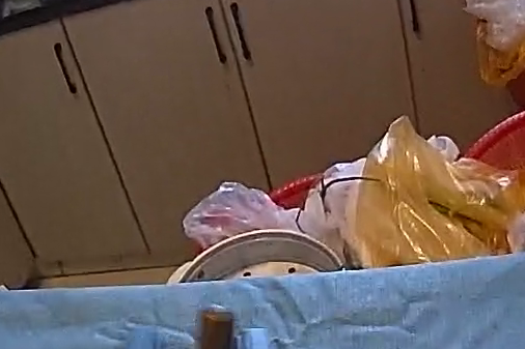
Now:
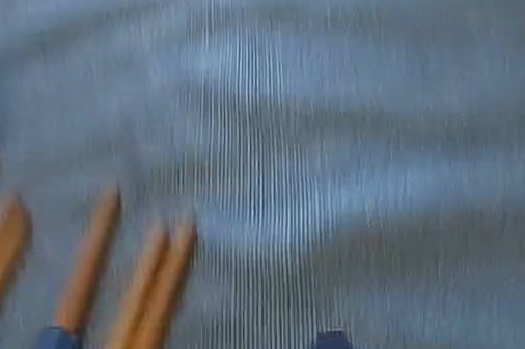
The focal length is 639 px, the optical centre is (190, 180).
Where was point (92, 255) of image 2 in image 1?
out of view
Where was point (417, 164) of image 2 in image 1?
out of view
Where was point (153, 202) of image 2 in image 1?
out of view
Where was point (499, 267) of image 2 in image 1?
out of view
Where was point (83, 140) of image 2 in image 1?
out of view
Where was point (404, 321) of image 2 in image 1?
out of view
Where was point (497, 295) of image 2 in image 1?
out of view
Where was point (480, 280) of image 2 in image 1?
out of view
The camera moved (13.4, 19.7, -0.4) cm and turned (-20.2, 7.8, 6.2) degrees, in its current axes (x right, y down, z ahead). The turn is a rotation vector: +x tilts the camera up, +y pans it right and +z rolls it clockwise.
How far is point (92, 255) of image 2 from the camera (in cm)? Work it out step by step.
In image 1: out of view, so can't triangulate
Depth by eye ≈ 19.9 cm
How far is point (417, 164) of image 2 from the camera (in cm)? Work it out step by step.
In image 1: out of view, so can't triangulate
Depth by eye ≈ 18.9 cm
